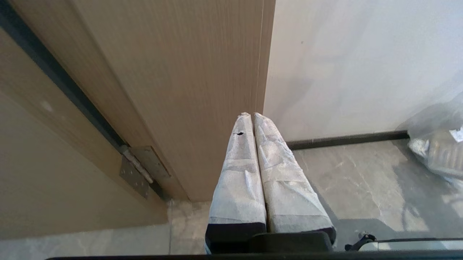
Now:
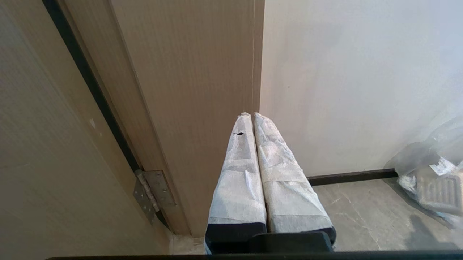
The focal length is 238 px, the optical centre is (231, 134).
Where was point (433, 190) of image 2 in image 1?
[446, 156]
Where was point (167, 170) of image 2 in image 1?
[156, 146]
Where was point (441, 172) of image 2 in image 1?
[460, 138]
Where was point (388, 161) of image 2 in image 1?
[402, 122]
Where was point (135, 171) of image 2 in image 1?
[119, 148]
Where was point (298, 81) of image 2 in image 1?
[315, 35]
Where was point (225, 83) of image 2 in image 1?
[222, 48]
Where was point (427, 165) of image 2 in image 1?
[446, 130]
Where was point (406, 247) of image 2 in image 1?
[407, 212]
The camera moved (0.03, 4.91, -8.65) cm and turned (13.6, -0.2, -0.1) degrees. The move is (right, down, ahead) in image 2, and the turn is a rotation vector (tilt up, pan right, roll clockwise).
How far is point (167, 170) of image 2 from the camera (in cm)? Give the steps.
Match in image 1: (156, 146)
Lens distortion: small
Without the rotation = (156, 146) rotated by (-13.6, 0.2, 0.1) degrees = (154, 204)
Disparity in y = 204 - 170 = 34 px
Pixels from centre = 204 - 134 = 70 px
Depth = (focal length * move down - pixels from centre * move ahead) / disparity = (238 * 4.91 - 70 * (-8.65)) / 34 = (1168.58 - (-605.5)) / 34 = 1774.08 / 34 = 52.2 cm
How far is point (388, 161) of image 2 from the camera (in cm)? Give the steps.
Match in image 1: (402, 122)
Lens distortion: small
Without the rotation = (402, 122) rotated by (-13.6, 0.2, 0.1) degrees = (406, 179)
Disparity in x = 406 - 388 = 18 px
Pixels from centre = 406 - 231 = 175 px
Depth = (focal length * move right - pixels from centre * move ahead) / disparity = (238 * 0.03 - 175 * (-8.65)) / 18 = (7.14 - (-1513.75)) / 18 = 1520.89 / 18 = 84.5 cm
